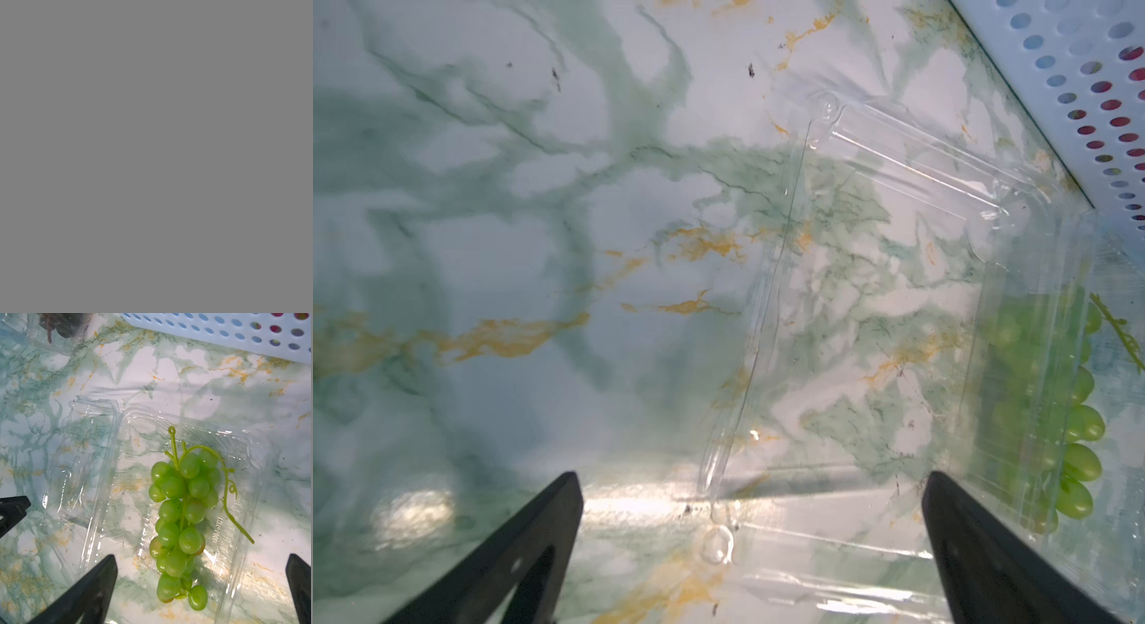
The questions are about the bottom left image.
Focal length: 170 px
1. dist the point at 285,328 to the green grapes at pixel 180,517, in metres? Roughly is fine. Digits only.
0.15
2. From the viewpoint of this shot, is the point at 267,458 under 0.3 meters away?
Yep.
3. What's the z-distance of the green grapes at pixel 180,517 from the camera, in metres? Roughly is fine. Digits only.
0.15
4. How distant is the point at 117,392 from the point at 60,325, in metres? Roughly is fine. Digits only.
0.11
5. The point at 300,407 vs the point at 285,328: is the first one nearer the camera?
Nope.
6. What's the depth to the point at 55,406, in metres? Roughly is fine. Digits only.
0.30
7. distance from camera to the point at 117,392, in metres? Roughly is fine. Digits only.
0.24
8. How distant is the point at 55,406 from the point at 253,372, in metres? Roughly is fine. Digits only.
0.28
